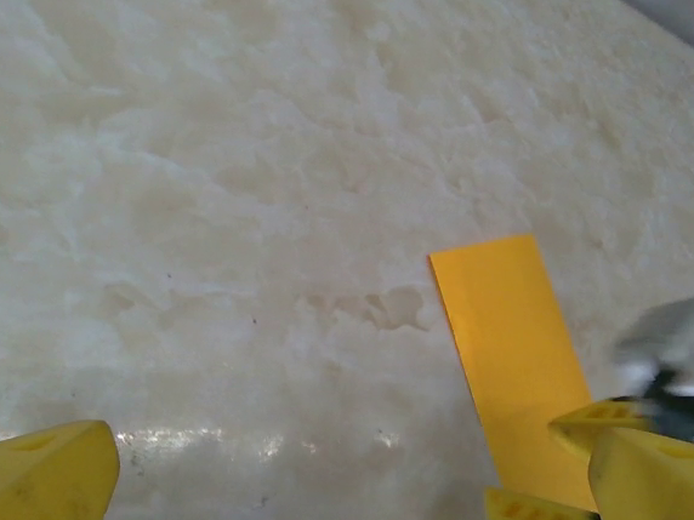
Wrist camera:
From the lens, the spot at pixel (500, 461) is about 0.28 m away.
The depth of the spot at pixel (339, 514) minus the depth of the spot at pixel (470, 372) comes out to -0.06 m.
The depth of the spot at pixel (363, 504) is 0.23 m.
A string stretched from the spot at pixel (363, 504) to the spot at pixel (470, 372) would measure 0.10 m.
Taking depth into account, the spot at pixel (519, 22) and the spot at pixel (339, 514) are 0.44 m apart.
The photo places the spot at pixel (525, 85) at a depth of 0.42 m.
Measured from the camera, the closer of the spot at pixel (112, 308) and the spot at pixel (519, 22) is the spot at pixel (112, 308).
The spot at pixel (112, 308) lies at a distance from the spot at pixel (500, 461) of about 0.23 m.
